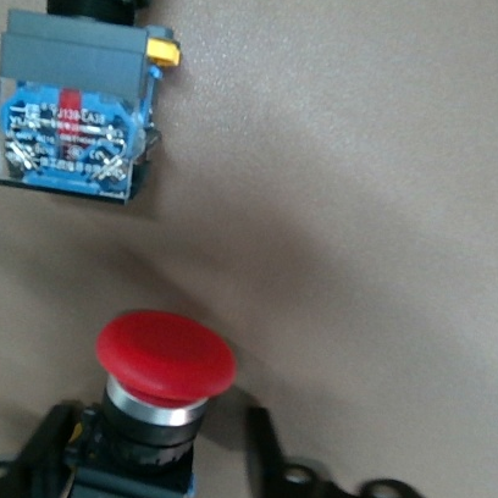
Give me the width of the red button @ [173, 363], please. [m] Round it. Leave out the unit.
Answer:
0.04
